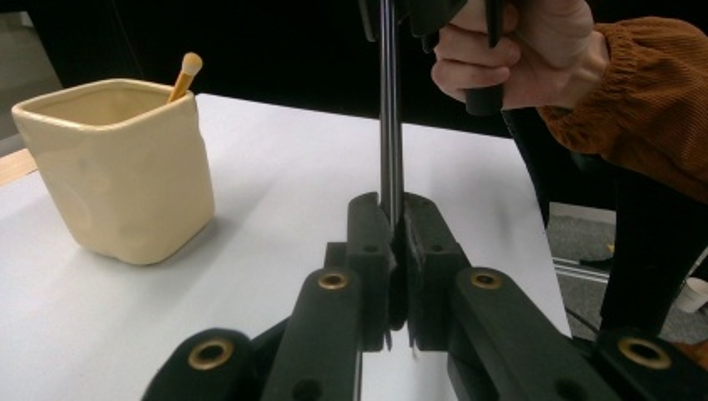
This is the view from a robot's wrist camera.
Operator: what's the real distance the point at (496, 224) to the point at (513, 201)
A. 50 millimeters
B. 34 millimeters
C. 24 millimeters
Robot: A
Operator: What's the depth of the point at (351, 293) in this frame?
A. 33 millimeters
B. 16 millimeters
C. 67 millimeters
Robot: C
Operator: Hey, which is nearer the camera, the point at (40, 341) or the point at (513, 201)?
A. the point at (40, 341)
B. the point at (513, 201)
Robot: A
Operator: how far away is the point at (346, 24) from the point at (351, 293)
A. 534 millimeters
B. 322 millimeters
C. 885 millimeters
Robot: C
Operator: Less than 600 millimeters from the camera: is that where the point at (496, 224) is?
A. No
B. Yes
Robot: B
